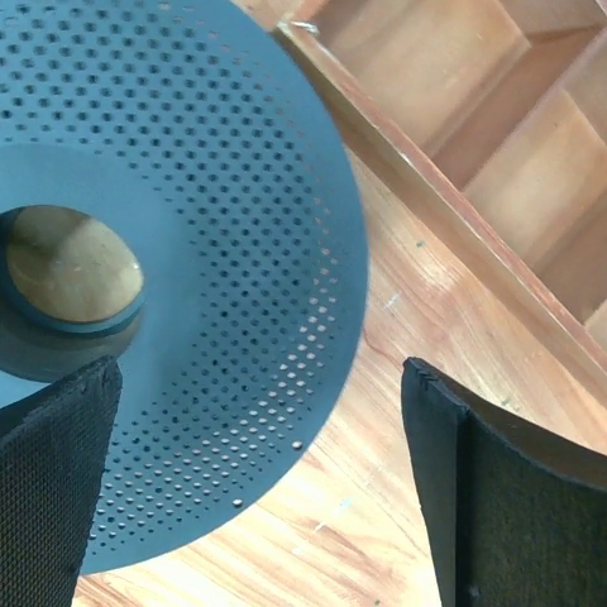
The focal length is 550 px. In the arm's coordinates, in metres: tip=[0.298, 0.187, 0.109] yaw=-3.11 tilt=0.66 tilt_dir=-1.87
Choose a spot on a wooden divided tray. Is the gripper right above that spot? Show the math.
Wooden divided tray: at (558, 120)
Spot straight below the gripper: (244, 340)
Offset right in the image ≈ 0.157 m
Offset up in the image ≈ 0.074 m
Image right, in the arm's axes = (cos(yaw), sin(yaw)) = (cos(-3.11), sin(-3.11)) = (-1.000, -0.032)
Image up, in the arm's axes = (-sin(yaw), cos(yaw)) = (0.032, -1.000)
Move = offset right * image right + offset up * image up = 0.157 * (-1.000, -0.032) + 0.074 * (0.032, -1.000) = (-0.155, -0.079) m
Goal = tip + move = (0.298, 0.187) + (-0.155, -0.079) = (0.143, 0.108) m
Length of the move = sqrt((-0.155)^2 + (-0.079)^2) = 0.174 m
Lined up (within 0.02 m)? 0.174 >= 0.02, so no
